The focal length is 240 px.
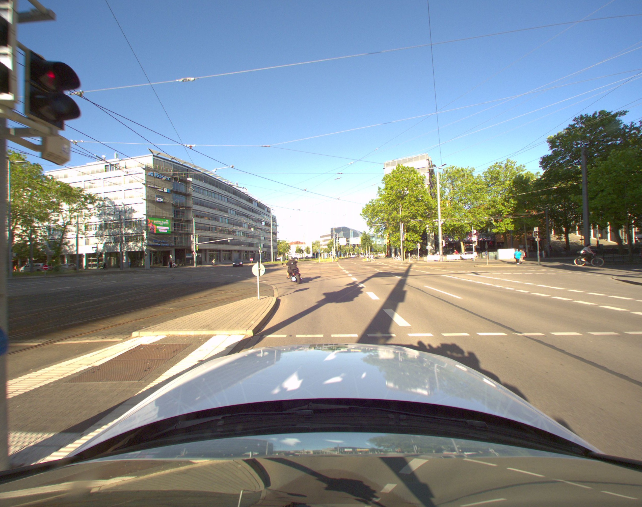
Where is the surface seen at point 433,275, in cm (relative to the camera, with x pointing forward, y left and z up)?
(1563, -703, -151)

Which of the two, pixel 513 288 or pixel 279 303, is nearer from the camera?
pixel 279 303

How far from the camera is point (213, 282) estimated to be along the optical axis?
16.1m

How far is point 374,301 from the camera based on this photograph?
25.4 feet

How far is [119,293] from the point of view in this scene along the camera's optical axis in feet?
38.1

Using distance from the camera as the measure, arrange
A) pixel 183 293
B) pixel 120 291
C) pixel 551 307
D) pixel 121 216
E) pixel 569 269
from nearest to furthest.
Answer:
pixel 551 307 < pixel 183 293 < pixel 120 291 < pixel 569 269 < pixel 121 216

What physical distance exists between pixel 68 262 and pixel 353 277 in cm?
7623

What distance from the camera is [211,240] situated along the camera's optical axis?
6663 centimetres

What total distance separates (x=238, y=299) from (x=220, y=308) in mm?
2132

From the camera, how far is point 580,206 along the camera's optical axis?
22.8m

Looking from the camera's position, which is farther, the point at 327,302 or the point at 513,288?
the point at 513,288

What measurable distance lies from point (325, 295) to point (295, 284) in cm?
428

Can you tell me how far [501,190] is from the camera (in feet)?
159

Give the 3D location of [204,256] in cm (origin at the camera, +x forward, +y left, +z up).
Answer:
(6520, 3290, -130)

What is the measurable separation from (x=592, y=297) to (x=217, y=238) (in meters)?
72.6

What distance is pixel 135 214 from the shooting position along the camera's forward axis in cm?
5250

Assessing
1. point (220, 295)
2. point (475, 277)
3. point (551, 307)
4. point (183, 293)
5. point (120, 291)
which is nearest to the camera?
point (551, 307)

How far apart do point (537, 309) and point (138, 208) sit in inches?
2616

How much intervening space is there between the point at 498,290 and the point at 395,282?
4373 mm

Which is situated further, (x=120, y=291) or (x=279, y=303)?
(x=120, y=291)

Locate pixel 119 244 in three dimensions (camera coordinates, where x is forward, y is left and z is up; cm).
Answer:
(5355, 4606, 158)

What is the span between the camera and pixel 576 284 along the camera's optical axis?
34.7 feet

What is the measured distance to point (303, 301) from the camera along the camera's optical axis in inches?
315
